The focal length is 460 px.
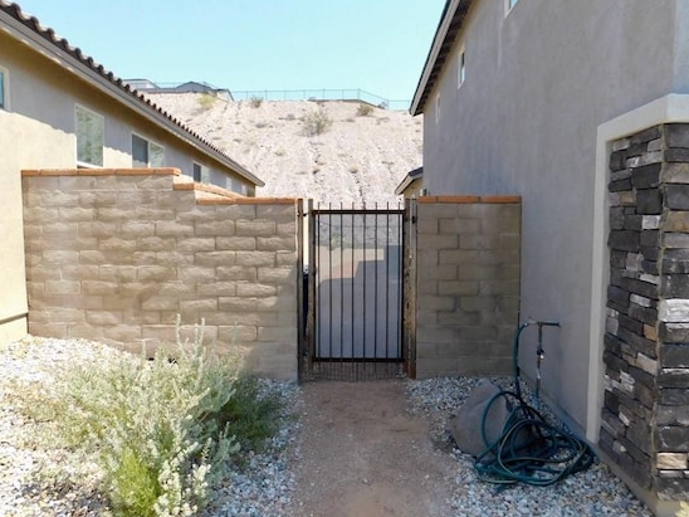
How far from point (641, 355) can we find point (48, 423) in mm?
4668

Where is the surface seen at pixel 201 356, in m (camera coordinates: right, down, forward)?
(-1.22, 0.83, 3.93)

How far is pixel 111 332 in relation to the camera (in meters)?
5.74

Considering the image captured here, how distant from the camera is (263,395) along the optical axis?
202 inches

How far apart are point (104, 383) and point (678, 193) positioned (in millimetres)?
4347

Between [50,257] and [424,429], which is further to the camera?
[50,257]

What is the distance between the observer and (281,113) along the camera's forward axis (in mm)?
48333

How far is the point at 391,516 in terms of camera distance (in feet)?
10.8

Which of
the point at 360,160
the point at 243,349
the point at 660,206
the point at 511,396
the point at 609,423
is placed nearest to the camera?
the point at 660,206

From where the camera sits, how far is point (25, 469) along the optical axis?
341cm

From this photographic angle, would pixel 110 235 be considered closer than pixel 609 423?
No

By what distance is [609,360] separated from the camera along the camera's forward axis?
140 inches

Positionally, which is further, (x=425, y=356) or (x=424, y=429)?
(x=425, y=356)

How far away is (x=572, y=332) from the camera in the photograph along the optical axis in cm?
419

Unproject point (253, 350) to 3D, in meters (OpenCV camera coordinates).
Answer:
(-1.12, 1.12, 5.62)

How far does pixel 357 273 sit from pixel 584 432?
1198 cm

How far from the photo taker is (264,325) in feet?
18.4

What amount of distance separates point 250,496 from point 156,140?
8.13m

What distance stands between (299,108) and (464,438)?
160 feet

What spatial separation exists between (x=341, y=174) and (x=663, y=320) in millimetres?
35865

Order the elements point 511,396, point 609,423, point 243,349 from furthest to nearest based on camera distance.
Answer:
point 243,349
point 511,396
point 609,423

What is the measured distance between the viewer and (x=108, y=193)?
5.61m

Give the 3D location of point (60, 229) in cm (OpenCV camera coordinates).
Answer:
(-349, -36, 567)
